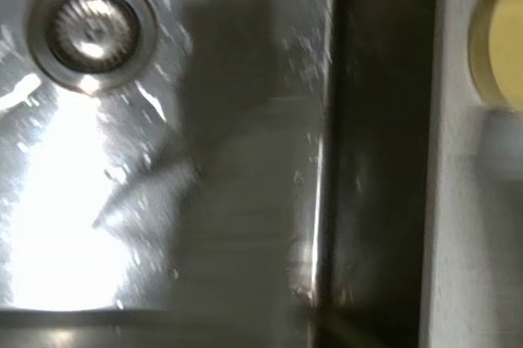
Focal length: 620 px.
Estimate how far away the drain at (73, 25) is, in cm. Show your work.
Actual span ≈ 11.7 cm
Edges: (30, 13), (152, 49)
Span in the image = √((152 - 30)² + (49 - 13)²) = 127 px
Distance from the camera = focal length × actual span / span in the image = 620 × 11.7 / 127 = 57.1 cm
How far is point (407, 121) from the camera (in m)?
0.509
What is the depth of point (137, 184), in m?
0.609
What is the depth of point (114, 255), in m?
0.598
